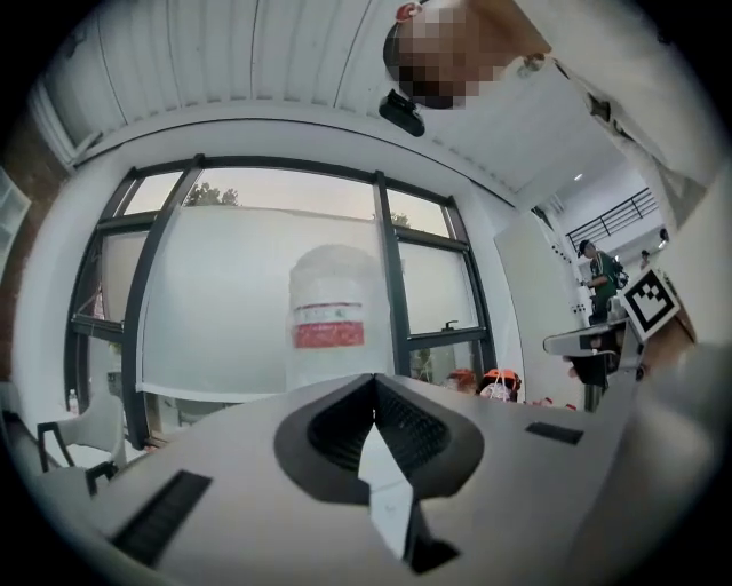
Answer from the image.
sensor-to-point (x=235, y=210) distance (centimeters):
97
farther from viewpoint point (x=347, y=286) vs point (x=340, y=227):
point (x=340, y=227)
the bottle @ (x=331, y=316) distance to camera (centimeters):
37
